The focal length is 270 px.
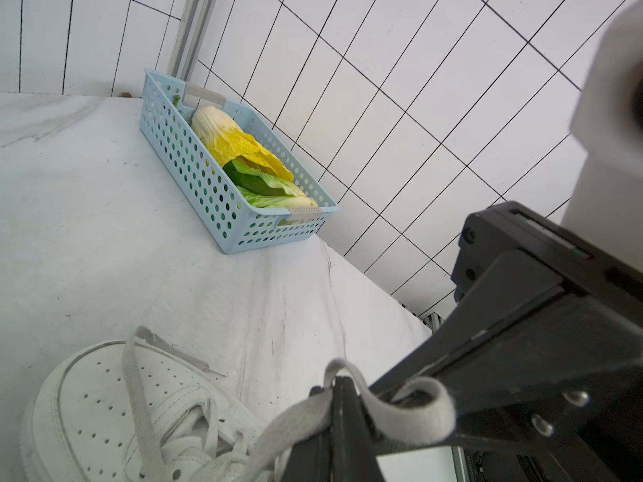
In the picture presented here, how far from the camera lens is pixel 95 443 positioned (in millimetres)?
131

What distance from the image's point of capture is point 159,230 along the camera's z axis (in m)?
0.304

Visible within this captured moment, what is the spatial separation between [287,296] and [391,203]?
29.2 cm

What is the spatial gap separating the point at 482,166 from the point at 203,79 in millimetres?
548

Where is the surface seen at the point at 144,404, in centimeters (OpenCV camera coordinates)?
(-9.8, 8.5, 14.8)

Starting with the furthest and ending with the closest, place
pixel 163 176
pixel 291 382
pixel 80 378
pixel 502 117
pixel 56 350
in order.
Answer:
pixel 502 117 > pixel 163 176 > pixel 291 382 > pixel 56 350 > pixel 80 378

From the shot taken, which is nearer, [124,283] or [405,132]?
[124,283]

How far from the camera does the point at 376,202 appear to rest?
0.544m

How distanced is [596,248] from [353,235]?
49.1 centimetres

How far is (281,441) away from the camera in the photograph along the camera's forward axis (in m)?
0.073

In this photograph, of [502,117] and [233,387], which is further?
[502,117]

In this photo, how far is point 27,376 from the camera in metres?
0.167

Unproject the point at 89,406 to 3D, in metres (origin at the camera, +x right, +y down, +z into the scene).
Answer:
(-0.122, 0.082, 0.140)

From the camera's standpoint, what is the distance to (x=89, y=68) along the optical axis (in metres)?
0.389

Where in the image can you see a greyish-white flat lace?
(293, 421)

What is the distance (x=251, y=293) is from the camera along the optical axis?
1.070ft

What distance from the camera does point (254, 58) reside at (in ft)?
1.624

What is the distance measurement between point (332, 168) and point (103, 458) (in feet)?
1.598
